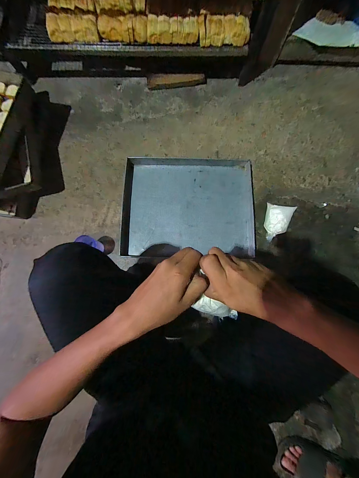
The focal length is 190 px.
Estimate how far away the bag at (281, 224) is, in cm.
75.1
